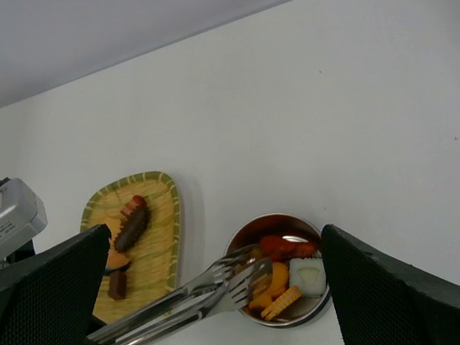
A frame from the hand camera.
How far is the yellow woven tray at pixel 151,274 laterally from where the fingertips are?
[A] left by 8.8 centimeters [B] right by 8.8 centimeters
A
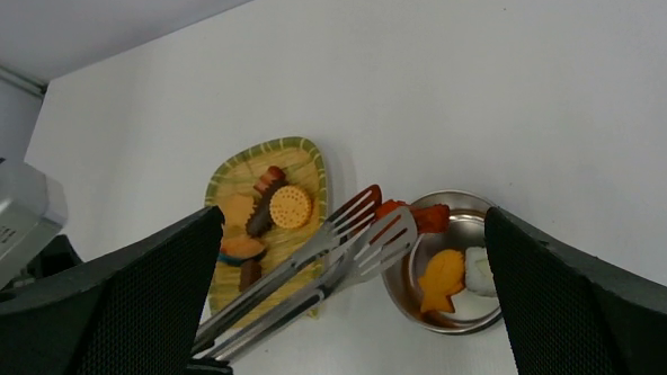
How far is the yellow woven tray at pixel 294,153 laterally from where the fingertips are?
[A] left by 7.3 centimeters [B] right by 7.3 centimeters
A
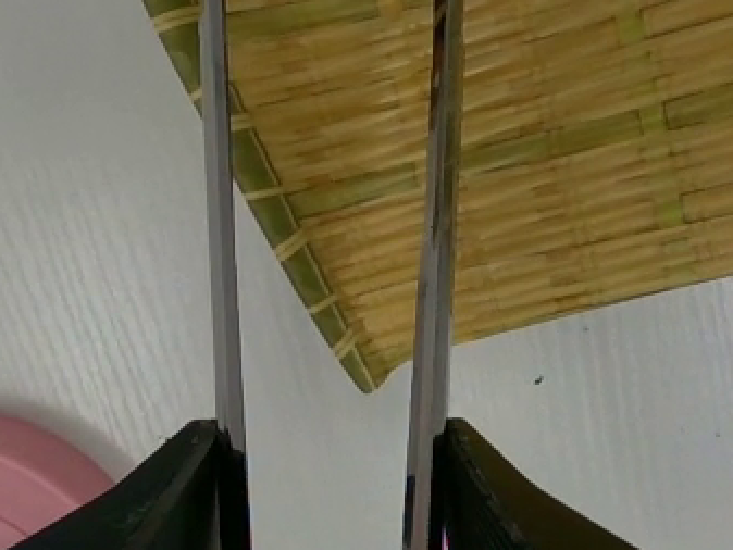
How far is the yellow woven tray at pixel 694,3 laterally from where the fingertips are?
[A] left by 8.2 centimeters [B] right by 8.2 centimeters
B
